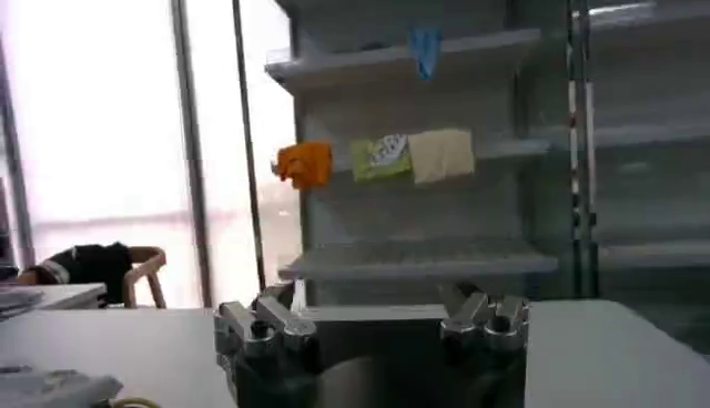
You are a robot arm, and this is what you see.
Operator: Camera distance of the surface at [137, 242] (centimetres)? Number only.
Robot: 212.6
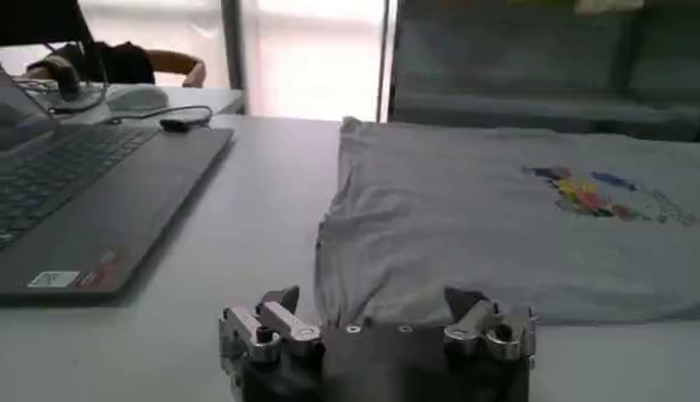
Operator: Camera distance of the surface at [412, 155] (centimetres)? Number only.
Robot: 52.1
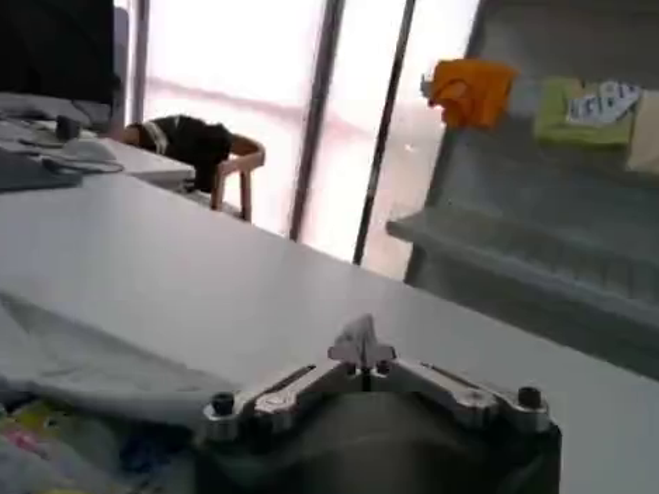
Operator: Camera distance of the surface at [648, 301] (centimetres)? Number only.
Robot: 96.6
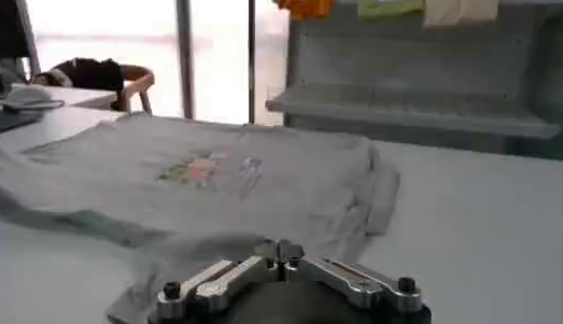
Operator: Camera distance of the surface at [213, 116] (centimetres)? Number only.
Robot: 209.5
